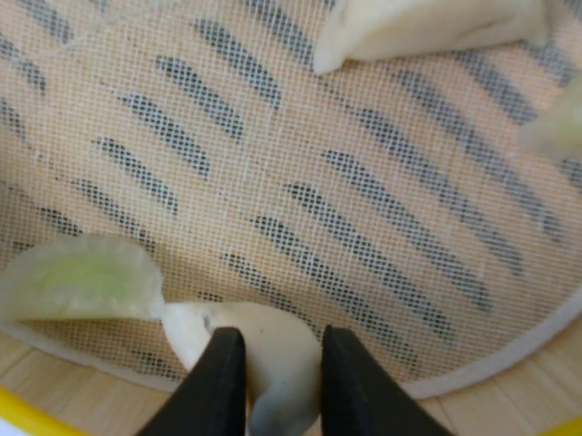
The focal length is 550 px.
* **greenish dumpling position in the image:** (76, 284)
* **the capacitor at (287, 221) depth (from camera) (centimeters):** capacitor not found
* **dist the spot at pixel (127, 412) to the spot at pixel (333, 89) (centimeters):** 10.6
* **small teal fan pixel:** small teal fan not visible
